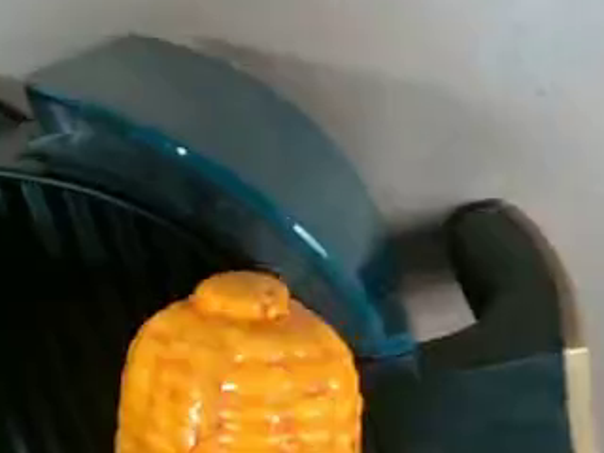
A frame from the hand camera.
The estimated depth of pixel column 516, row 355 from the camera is 17.0 centimetres.
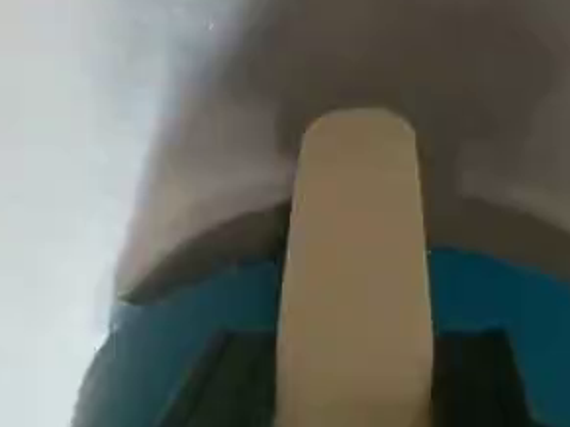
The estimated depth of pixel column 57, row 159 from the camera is 25.3 centimetres.
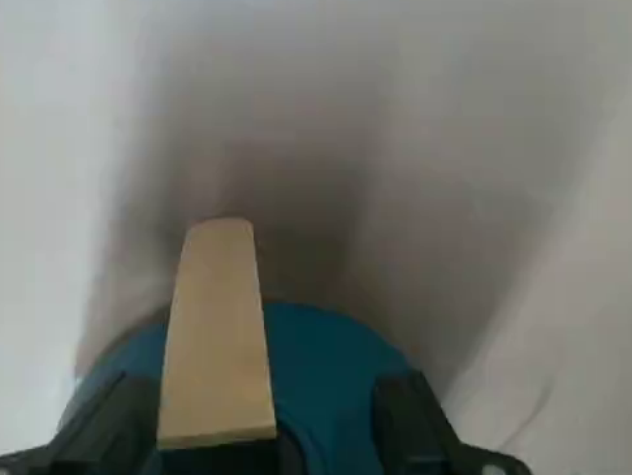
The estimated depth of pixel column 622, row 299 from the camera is 32.9 centimetres.
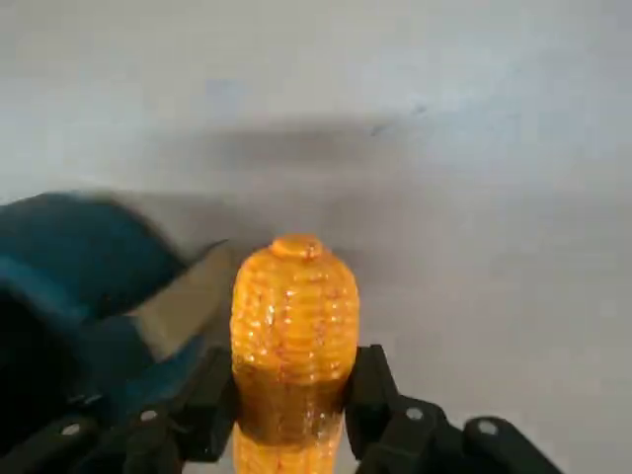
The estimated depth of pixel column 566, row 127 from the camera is 26.2 centimetres.
